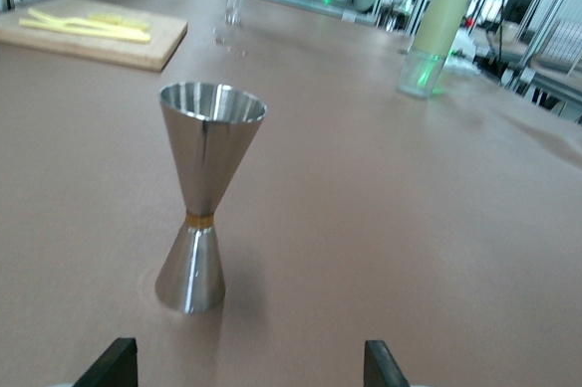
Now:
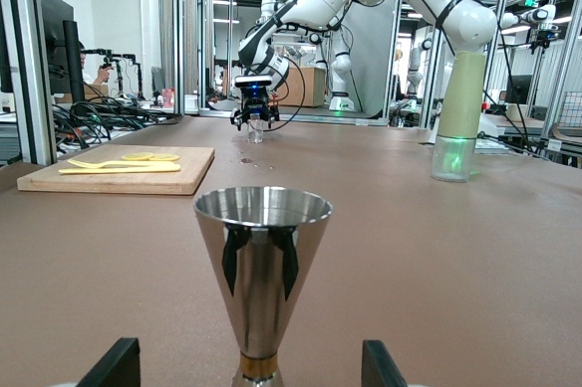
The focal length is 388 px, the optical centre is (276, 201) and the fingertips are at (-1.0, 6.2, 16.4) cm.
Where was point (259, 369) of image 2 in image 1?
[200, 224]
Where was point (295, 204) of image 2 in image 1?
[240, 104]
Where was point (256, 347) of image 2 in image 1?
[197, 205]
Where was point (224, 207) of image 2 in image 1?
[183, 98]
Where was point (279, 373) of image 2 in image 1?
[214, 229]
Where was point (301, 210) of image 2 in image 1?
[244, 109]
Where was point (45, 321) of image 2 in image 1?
[19, 172]
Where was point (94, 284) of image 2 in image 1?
[63, 144]
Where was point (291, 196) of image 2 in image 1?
[238, 97]
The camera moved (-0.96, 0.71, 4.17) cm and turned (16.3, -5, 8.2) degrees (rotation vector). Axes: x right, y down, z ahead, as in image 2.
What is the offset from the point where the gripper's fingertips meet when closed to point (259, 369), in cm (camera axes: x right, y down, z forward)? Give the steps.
Same point in image 1: (200, 224)
Lens distortion: small
Without the rotation = (200, 224) rotated by (-16.3, 5, -8.2) degrees = (244, 347)
Parallax in y = 347 − 369 = -22 px
Pixels from centre = 347 − 201 = 146 px
Depth = (focal length × move down − pixels from centre × move ahead) / parallax = (388 × 0.71 − 146 × 4.17) / (-22) = (275.48 − 608.82) / (-22) = -333.34 / (-22) = 15.2 cm
Right of the camera = (x − centre x) × depth / focal length = (259 − 276) × 15.2 / 388 = -0.7 cm
Down from the camera = (y − centre y) × depth / focal length = (369 − 201) × 15.2 / 388 = 6.6 cm
Offset = (right, down, depth) − fingertips = (-0.7, 6.6, 15.2) − (-1.0, 6.2, 16.4) = (0.3, 0.4, -1.2) cm
If I closed now, would that point be between the fingertips? yes
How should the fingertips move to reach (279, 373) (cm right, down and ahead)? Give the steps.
Same point in image 1: (214, 229)
Lens distortion: small
Without the rotation = (214, 229) rotated by (-16.3, 5, -8.2) degrees = (259, 351)
Parallax in y = 351 − 373 = -22 px
Pixels from centre = 351 − 201 = 150 px
Depth = (focal length × move down − pixels from centre × move ahead) / parallax = (388 × 0.71 − 150 × 4.17) / (-22) = (275.48 − 625.5) / (-22) = -350.02 / (-22) = 15.9 cm
Right of the camera = (x − centre x) × depth / focal length = (279 − 276) × 15.9 / 388 = 0.1 cm
Down from the camera = (y − centre y) × depth / focal length = (373 − 201) × 15.9 / 388 = 7.0 cm
Offset = (right, down, depth) − fingertips = (0.1, 7.0, 15.9) − (-1.0, 6.2, 16.4) = (1.1, 0.8, -0.5) cm
If I closed now, would that point be between the fingertips? yes
